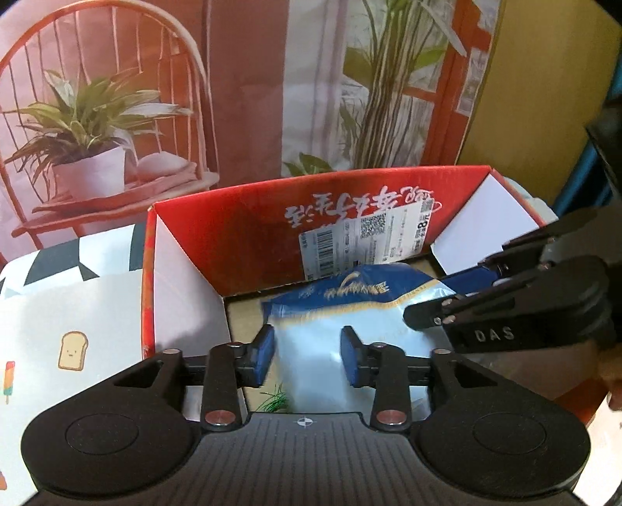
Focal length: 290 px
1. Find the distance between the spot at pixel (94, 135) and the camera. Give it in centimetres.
31.1 centimetres
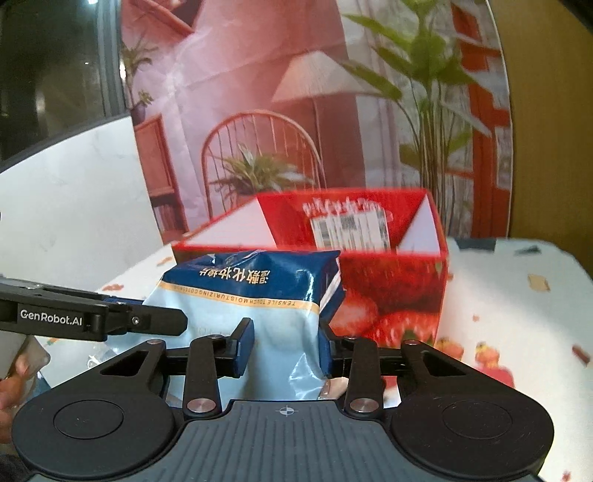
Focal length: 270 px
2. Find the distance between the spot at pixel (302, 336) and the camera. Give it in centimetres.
12.4 centimetres
